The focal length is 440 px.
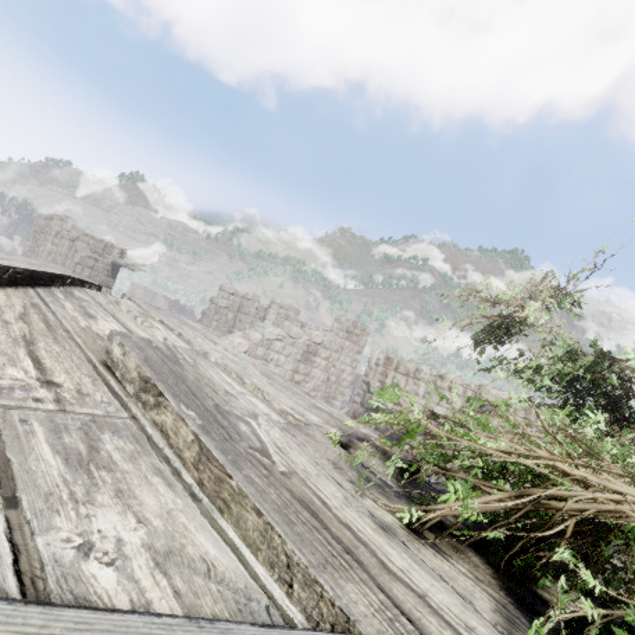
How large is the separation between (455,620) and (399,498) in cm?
91

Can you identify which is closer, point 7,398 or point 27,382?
point 7,398

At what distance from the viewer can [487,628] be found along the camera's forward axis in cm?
134

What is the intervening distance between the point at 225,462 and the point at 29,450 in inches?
24.9

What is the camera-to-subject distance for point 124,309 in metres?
4.17

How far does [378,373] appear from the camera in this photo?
1278 centimetres

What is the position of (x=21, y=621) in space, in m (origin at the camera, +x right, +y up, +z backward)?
(-0.48, -0.50, -0.66)

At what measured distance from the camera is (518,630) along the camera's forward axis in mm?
1462

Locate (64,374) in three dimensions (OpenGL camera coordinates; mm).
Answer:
(-1223, -281, -2009)

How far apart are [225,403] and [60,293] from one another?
2.46 meters

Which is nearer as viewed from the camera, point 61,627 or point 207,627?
point 61,627

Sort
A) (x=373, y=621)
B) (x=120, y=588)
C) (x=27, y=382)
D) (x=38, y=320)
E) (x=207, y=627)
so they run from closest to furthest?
(x=207, y=627) → (x=120, y=588) → (x=373, y=621) → (x=27, y=382) → (x=38, y=320)

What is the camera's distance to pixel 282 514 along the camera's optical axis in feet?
4.48

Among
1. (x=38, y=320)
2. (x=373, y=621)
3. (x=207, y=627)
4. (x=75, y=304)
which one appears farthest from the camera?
(x=75, y=304)

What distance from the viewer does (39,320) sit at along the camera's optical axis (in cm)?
267

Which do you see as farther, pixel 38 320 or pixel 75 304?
pixel 75 304

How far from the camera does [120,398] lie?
6.64 ft

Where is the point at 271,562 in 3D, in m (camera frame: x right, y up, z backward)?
(-0.14, -0.71, -1.26)

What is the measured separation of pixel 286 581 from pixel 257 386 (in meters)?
2.01

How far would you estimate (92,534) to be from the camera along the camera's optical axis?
1.09 m

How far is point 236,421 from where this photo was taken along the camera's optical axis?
193 cm

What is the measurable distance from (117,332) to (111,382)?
0.29 m

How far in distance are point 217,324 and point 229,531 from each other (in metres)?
25.5
